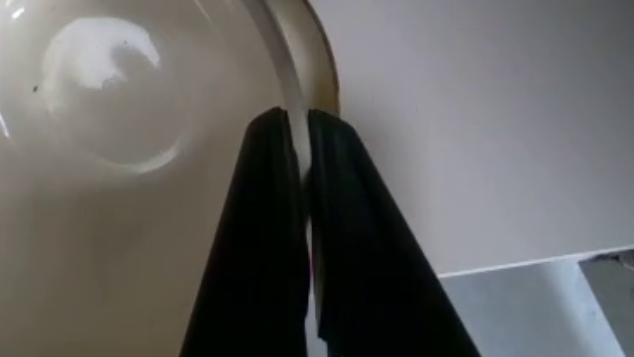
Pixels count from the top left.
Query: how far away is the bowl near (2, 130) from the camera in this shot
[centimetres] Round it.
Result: 17
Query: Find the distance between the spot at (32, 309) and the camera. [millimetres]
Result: 159
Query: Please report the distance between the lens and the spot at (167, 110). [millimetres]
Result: 165
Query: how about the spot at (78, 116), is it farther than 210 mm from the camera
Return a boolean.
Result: False
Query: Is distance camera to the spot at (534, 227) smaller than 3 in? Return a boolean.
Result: False
